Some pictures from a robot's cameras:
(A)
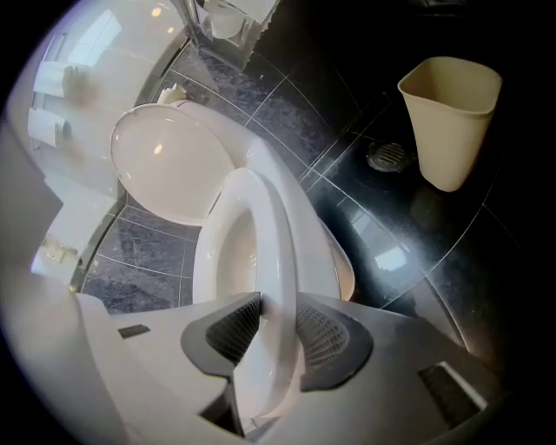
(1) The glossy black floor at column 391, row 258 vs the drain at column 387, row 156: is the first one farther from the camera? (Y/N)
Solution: N
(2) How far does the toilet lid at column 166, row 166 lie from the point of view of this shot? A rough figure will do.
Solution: Approx. 0.30m
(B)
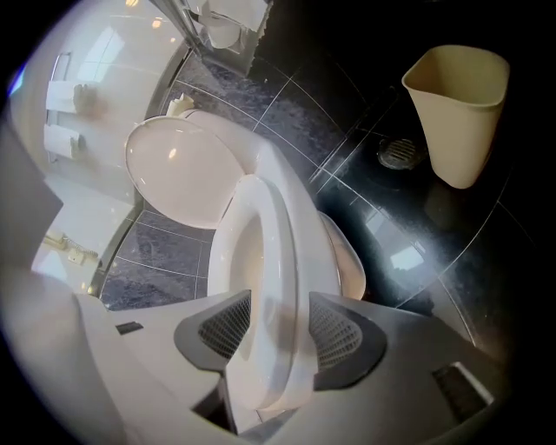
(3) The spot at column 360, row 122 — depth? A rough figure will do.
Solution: Approx. 0.52m
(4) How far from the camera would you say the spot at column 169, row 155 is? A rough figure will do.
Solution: Approx. 0.30m
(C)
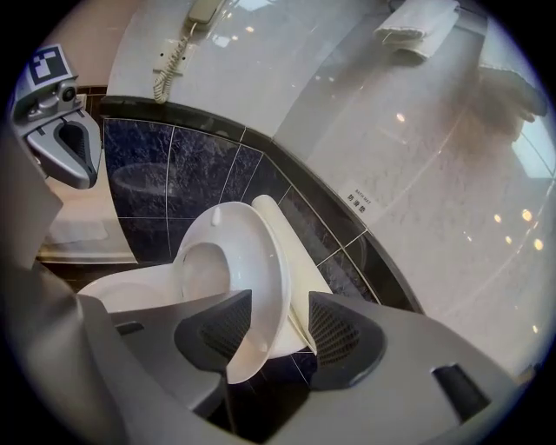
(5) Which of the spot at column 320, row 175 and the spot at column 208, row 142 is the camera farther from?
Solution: The spot at column 208, row 142
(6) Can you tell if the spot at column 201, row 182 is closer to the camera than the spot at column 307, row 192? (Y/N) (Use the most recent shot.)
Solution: N
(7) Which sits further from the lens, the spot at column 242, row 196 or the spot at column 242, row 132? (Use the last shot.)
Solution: The spot at column 242, row 196
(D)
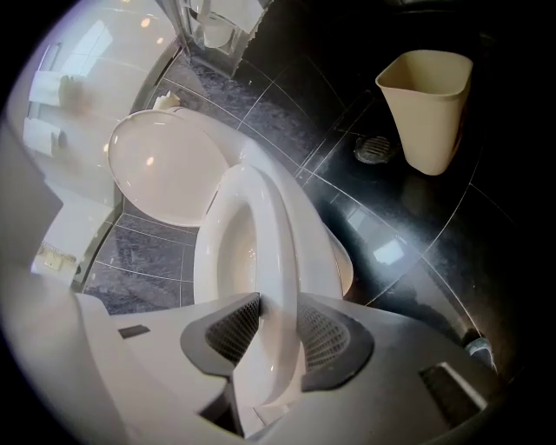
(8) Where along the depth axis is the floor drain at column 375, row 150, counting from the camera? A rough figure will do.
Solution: Approx. 0.43m
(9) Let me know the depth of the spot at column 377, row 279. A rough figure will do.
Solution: Approx. 0.34m
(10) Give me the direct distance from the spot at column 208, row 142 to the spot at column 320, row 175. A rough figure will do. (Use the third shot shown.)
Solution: Approx. 0.37m
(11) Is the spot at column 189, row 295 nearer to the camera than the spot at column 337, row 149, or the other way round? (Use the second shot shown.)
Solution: The spot at column 189, row 295
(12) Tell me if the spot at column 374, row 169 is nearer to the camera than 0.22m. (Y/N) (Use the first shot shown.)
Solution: N
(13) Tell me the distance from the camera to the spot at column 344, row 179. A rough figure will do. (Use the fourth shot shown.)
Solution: Approx. 0.51m
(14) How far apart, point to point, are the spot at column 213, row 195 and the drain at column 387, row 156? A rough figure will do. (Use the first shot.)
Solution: Approx. 0.66m
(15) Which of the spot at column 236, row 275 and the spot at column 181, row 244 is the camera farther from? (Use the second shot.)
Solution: The spot at column 181, row 244
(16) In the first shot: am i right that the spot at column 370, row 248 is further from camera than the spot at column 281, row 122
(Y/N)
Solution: N
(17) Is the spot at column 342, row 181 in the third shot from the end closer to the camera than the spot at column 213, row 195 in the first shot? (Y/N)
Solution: N
